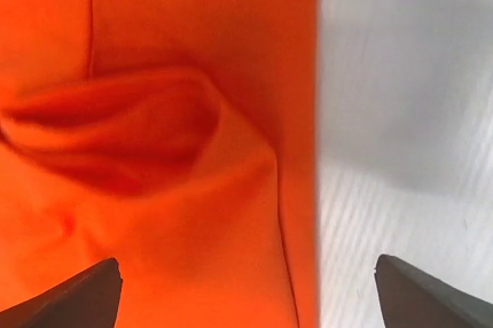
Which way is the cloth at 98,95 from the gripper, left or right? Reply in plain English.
Horizontally, the cloth at 98,95 is offset from the gripper to the left.

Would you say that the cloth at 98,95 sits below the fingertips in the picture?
No.

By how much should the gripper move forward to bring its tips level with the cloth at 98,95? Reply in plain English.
The approach-axis offset between the TCP and the cloth at 98,95 is 7.5 cm.

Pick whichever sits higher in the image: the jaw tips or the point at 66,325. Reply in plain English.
In the image, the jaw tips appear higher than the point at 66,325.

